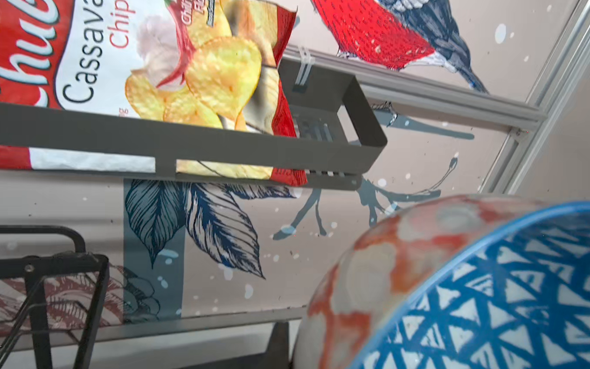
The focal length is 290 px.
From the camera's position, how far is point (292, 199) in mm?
494

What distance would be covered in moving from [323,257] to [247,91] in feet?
1.289

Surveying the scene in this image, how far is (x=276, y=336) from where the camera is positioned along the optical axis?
0.087 m

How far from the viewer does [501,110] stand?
455 millimetres

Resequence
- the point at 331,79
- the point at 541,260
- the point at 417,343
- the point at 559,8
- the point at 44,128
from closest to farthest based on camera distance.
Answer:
1. the point at 541,260
2. the point at 417,343
3. the point at 44,128
4. the point at 331,79
5. the point at 559,8

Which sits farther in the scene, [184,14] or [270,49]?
[270,49]

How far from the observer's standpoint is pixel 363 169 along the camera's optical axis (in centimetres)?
29.4

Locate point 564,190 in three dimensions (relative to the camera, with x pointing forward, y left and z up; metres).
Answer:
(0.486, -0.451, -0.009)

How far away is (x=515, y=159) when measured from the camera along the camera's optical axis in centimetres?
54.8

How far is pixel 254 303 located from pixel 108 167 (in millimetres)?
410

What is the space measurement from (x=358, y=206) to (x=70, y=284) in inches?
18.43

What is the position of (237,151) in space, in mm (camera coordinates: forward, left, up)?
(240, 47, 26)

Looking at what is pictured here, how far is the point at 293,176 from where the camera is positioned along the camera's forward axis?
10.95 inches

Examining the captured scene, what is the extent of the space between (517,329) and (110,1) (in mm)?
307

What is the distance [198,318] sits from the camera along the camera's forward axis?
526mm

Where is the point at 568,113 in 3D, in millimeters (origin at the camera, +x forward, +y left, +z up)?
(482, -460, 111)

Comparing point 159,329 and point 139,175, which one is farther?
point 159,329

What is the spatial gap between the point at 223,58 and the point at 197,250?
0.323 m

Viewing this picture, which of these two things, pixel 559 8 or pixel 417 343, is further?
pixel 559 8

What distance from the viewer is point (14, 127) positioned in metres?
0.187

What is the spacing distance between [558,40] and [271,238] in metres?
0.577

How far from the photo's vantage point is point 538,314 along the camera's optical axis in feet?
0.360

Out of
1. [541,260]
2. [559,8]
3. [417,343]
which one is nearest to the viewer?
[541,260]
